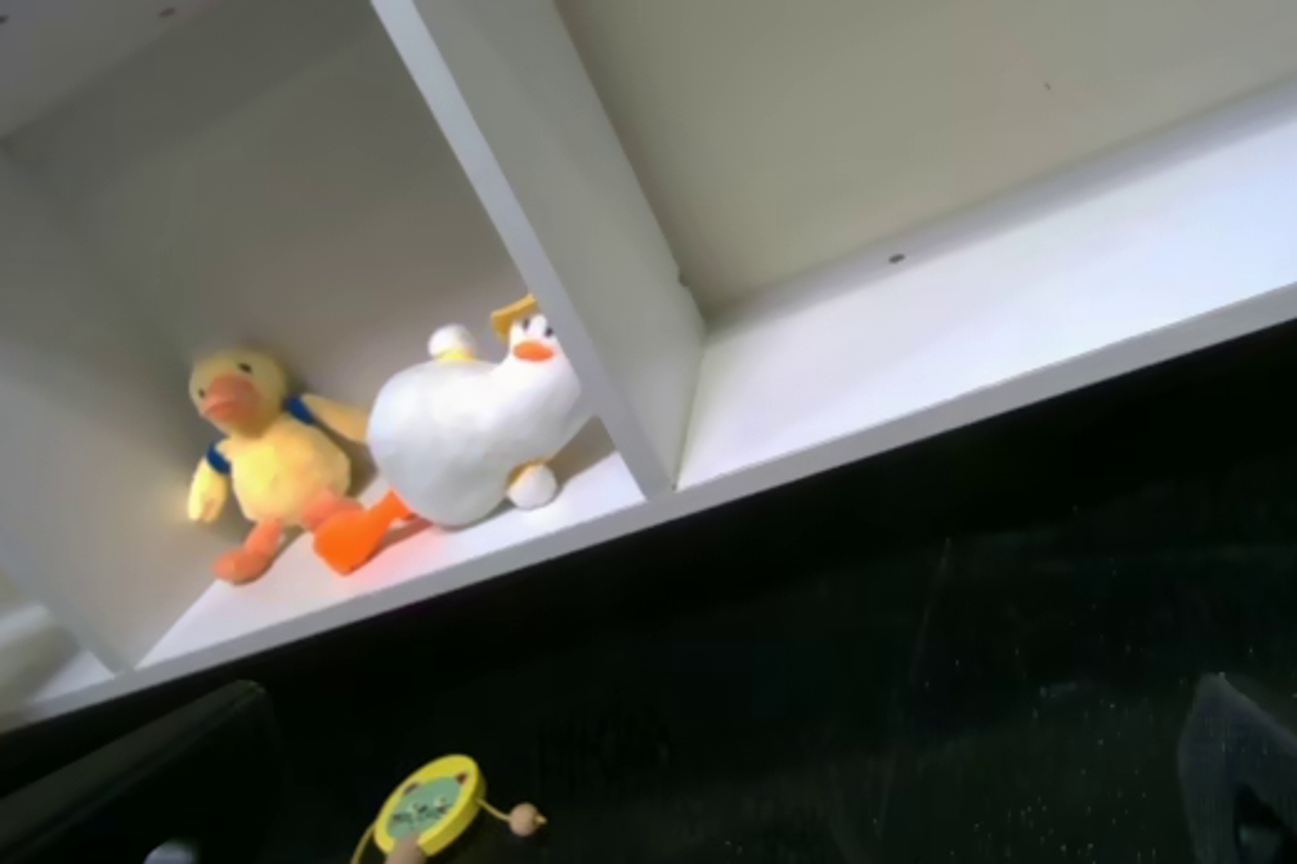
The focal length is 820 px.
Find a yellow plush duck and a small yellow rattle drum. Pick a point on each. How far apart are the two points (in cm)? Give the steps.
Yellow plush duck: at (277, 459), depth ≈ 46.3 cm
Small yellow rattle drum: at (436, 800), depth ≈ 35.0 cm
Gap across the image ≈ 19.1 cm
Depth gap = 46.3 - 35.0 = 11.3 cm
Total distance = √(gap across the image² + depth gap²) = √(19.1² + 11.3²) = 22.2 cm
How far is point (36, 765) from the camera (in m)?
0.604
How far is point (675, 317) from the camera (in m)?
0.417
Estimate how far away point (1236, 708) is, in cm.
8.0
